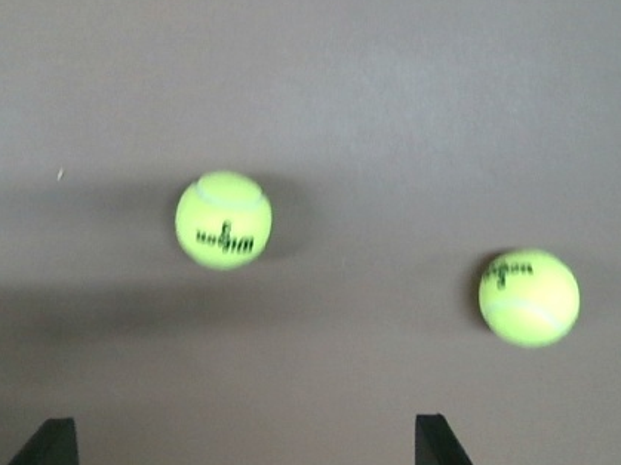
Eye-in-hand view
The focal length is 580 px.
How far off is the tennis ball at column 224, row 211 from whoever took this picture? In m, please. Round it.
0.39 meters
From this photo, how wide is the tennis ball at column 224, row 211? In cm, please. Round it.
7 centimeters
